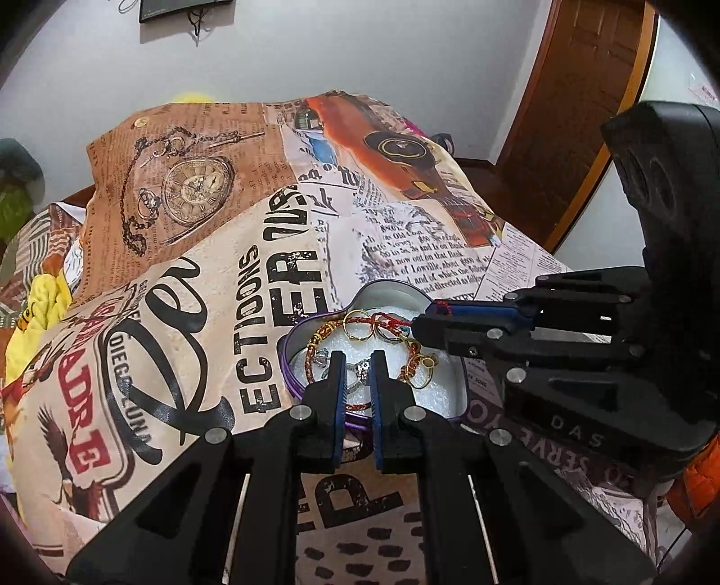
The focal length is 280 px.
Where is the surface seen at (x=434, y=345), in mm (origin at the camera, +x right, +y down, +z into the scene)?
(38, 29, 137)

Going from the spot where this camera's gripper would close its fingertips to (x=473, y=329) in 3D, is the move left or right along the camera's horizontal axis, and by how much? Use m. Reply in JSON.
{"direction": "right", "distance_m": 0.052}

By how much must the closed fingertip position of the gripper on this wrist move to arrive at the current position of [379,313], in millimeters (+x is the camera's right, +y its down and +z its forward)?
(12, -20, 38)

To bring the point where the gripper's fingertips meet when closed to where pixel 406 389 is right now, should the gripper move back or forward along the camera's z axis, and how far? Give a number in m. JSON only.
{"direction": "back", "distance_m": 0.035}

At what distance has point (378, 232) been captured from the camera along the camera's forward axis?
0.25m

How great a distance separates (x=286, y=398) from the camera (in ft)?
0.50

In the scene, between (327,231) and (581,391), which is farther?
(327,231)

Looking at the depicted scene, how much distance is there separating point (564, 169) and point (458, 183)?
1.49 m

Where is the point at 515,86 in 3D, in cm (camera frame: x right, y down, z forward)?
(114.1, -150.6, 138.1)

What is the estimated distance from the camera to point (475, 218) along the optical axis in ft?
1.00

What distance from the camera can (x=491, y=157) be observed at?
1.90 meters

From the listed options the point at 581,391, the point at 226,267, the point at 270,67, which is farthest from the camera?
the point at 270,67

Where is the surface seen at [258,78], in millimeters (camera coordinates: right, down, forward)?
(-458, -945, 903)

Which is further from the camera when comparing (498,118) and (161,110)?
(498,118)

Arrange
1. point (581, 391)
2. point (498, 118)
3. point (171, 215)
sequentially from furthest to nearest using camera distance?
point (498, 118) → point (171, 215) → point (581, 391)

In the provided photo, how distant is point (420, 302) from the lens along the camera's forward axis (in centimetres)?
17.4

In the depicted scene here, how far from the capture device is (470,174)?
1841 millimetres

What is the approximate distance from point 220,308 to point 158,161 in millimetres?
349

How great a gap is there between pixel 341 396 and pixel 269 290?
118mm

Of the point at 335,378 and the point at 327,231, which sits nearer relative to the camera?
the point at 335,378

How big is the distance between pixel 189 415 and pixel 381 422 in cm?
13.5

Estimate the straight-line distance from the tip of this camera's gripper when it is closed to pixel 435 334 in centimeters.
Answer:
4.0

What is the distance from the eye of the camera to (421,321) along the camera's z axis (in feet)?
0.46

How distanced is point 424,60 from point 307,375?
167.2 centimetres

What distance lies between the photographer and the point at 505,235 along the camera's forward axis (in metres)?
0.30

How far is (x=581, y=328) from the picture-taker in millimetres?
103
